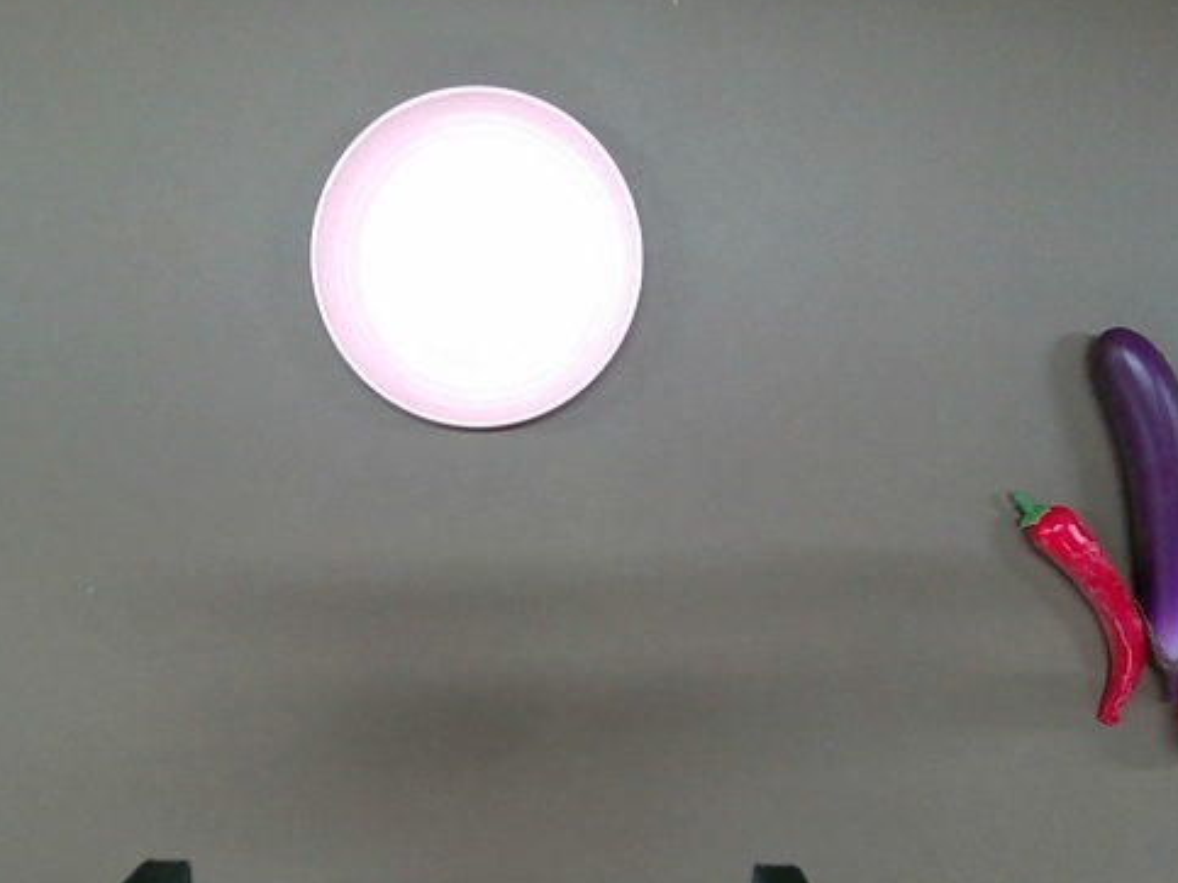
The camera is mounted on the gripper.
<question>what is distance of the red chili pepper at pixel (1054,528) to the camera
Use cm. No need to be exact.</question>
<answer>~59 cm.</answer>
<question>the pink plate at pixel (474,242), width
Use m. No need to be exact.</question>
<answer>~0.20 m.</answer>
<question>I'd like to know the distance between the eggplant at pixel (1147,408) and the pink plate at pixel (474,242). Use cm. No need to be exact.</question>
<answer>~42 cm.</answer>
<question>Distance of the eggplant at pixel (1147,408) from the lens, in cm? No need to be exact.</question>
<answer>~57 cm.</answer>
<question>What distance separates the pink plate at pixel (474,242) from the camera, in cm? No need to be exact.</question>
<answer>~58 cm.</answer>
